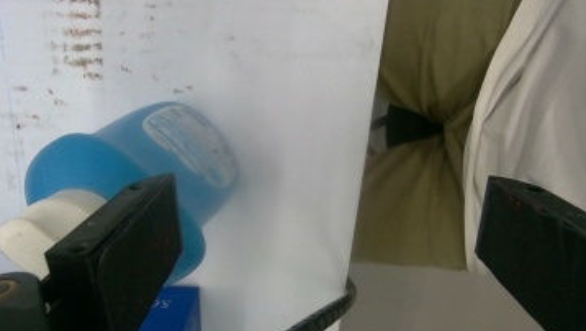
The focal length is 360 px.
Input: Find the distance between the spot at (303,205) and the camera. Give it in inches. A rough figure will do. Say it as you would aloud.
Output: twelve inches
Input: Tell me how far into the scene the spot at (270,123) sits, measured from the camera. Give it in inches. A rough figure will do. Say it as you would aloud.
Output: twelve inches
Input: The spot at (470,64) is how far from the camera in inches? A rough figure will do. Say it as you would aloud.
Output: fifteen inches
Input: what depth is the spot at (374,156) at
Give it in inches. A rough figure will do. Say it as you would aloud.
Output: twenty inches
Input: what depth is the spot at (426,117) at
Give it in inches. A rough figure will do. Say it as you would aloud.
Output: eighteen inches
